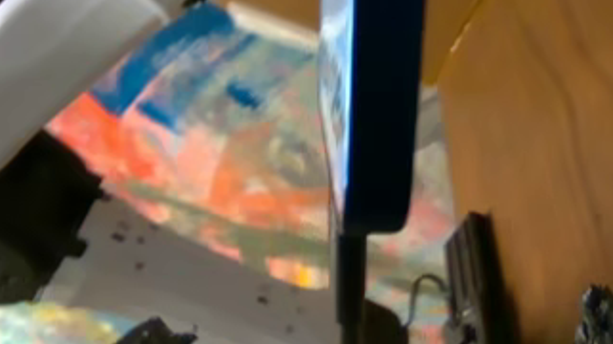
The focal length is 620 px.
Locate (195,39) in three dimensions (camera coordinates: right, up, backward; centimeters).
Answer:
(-17.0, 20.7, -96.8)

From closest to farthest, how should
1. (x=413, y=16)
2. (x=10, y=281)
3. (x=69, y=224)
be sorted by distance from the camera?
(x=413, y=16) → (x=10, y=281) → (x=69, y=224)

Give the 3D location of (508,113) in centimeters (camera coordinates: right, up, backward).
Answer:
(22.2, 6.4, -66.1)

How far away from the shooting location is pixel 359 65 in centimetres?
6.2

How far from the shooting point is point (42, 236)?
0.381 meters

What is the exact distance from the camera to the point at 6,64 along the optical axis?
30.2 centimetres

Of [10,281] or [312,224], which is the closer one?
[10,281]

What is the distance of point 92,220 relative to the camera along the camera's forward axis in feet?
1.324

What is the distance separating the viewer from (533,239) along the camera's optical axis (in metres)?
0.543

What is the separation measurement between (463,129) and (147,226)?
1.567 ft

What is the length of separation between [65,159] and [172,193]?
795 millimetres

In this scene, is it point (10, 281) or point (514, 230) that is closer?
point (10, 281)

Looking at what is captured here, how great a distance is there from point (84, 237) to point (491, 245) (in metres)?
0.385

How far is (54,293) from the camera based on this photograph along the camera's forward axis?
15.16 inches

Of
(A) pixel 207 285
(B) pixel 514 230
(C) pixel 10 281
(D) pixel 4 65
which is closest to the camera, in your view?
(D) pixel 4 65

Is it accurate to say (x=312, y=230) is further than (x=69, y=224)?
Yes

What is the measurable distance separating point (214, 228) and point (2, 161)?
0.907 meters

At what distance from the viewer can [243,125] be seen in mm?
1075

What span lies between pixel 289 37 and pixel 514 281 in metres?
0.532

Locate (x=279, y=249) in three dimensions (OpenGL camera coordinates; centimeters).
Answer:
(-5.0, -15.5, -128.0)

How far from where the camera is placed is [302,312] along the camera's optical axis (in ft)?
1.460

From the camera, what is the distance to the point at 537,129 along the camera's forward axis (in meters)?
0.592

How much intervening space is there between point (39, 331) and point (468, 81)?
3.980ft
